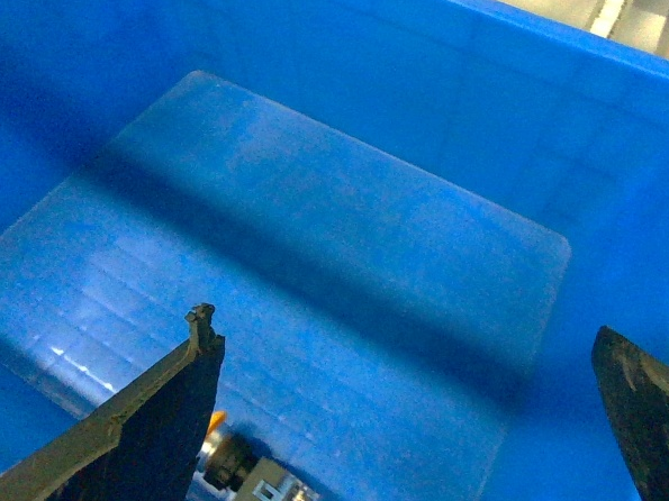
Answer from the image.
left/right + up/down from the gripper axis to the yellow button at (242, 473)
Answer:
0.079 m left, then 0.163 m down.
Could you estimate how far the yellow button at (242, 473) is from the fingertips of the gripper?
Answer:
Roughly 0.196 m.
